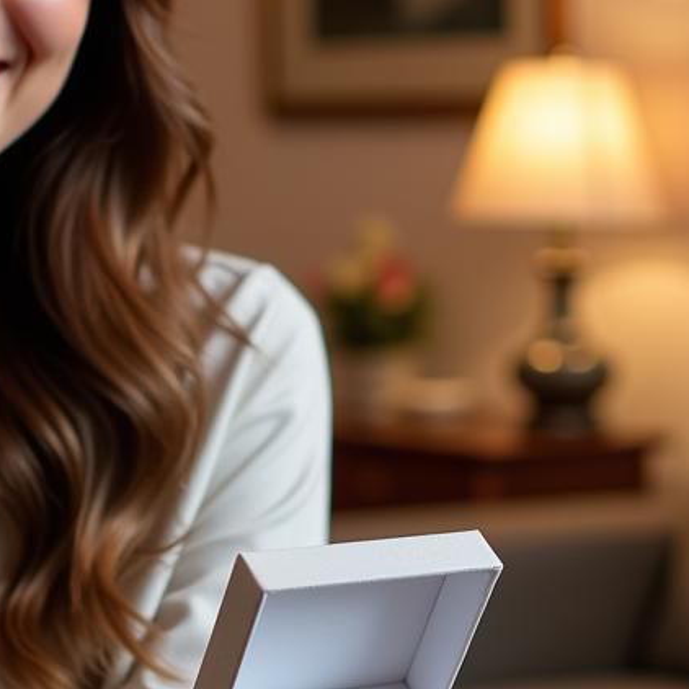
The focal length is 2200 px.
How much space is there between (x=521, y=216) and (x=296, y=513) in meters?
2.64

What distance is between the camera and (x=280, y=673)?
1.22 m

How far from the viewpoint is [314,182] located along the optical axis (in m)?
5.21

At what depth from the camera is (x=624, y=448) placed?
4.38 m

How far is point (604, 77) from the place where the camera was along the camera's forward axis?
435 cm

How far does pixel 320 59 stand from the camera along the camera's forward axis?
5179 millimetres

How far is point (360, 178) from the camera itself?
5.10 m

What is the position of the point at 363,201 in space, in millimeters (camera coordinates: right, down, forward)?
(43, -330, 5091)

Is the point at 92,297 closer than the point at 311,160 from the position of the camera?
Yes

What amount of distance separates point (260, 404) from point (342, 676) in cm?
40

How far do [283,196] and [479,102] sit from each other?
687mm

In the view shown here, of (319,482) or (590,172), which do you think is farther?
(590,172)

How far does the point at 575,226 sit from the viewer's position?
14.5ft

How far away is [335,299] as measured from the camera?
4765mm

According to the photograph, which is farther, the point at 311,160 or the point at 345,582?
the point at 311,160

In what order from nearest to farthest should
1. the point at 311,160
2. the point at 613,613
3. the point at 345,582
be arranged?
the point at 345,582 → the point at 613,613 → the point at 311,160

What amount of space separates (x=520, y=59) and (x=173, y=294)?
10.2 feet

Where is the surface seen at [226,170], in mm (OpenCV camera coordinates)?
(-294, -432, 5463)

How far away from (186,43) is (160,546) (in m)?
3.93

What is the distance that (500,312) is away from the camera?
4.83m

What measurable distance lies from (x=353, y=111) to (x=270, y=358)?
11.4 feet

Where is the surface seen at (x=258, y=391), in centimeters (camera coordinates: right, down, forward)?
(-6, 3, 164)

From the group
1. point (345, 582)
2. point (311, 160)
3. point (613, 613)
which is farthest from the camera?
point (311, 160)
